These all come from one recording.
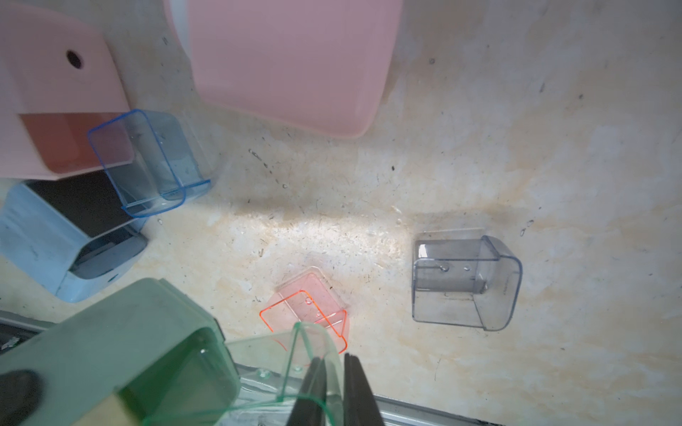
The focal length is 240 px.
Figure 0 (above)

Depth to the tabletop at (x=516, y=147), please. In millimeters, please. approximately 140 millimetres
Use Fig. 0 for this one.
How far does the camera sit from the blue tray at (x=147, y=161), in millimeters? approximately 177 millimetres
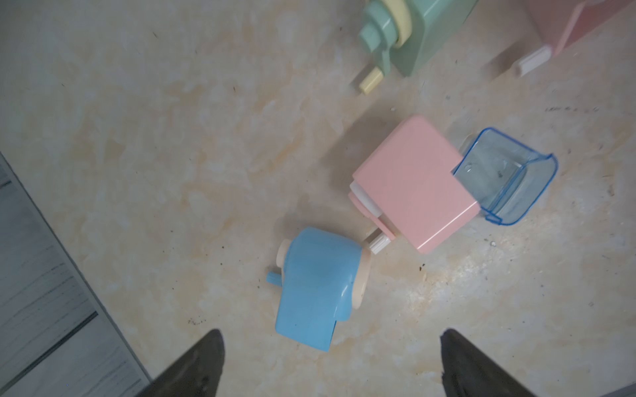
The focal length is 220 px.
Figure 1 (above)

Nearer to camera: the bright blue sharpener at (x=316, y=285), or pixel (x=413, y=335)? the bright blue sharpener at (x=316, y=285)
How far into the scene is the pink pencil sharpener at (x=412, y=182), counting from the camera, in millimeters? approximately 148 millimetres
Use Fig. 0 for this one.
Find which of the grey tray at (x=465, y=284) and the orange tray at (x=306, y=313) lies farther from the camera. the orange tray
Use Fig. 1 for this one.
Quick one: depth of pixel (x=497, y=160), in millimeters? approximately 184 millimetres
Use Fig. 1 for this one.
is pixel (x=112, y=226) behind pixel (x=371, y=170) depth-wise yes
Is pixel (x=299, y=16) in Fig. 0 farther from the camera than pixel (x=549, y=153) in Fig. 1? no
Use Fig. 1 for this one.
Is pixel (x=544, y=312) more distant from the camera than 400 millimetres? no
